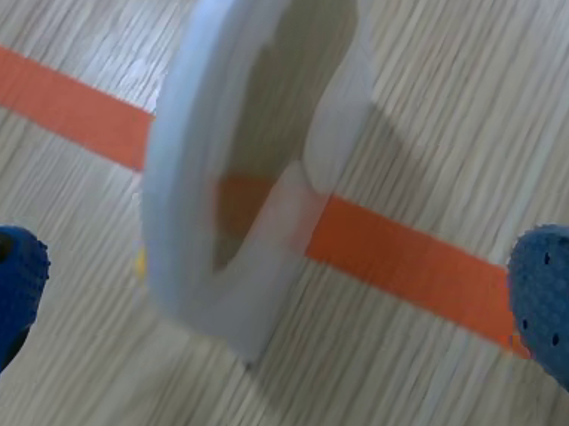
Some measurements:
How far is the leaf card at (257, 112) from where the picture was taken in cm? Answer: 9.7 centimetres
Please compare the surface at (535, 407) and the surface at (413, 98) and say which is nearer to the camera. Answer: The surface at (535, 407)
Need to know the nearer one: the surface at (529, 414) or the surface at (42, 239). Answer: The surface at (529, 414)
How far off is the surface at (413, 98) from the leaf card at (257, 112) in cm? Answer: 9.7 centimetres
What's the depth of the surface at (106, 241) in this frame in cm? Answer: 17.9 centimetres
